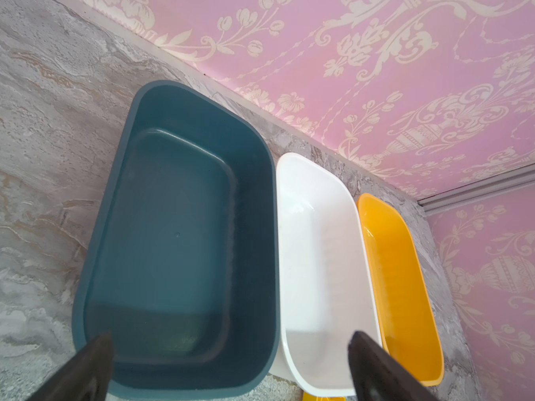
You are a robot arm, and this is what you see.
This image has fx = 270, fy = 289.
Length of the teal container (longest side)? In millimetres, please. No need to be exact. Reply in plain English.
Around 242mm, longest side.
Give me the range from the camera to the teal container. In millimetres, please. No need to be exact. Reply in plain English.
It's 258mm away.
